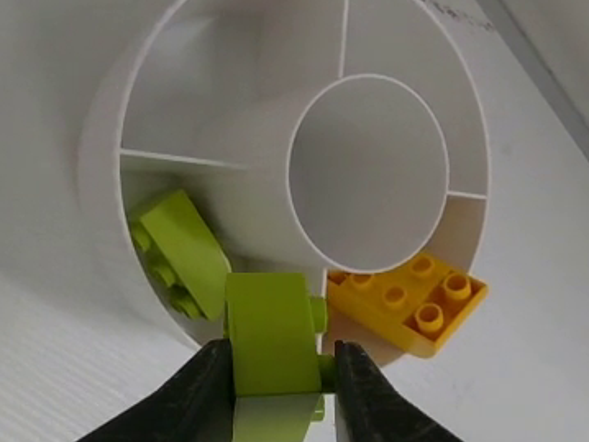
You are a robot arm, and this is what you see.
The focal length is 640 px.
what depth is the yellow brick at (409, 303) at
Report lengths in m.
0.230 metres
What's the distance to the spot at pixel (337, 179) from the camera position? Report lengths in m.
0.271 metres
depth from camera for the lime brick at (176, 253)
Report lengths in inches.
9.3 inches
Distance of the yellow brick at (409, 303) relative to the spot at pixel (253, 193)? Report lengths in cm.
7.1 centimetres
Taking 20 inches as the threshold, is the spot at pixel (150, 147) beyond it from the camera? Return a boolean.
False
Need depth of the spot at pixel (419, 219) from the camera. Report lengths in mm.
220 millimetres
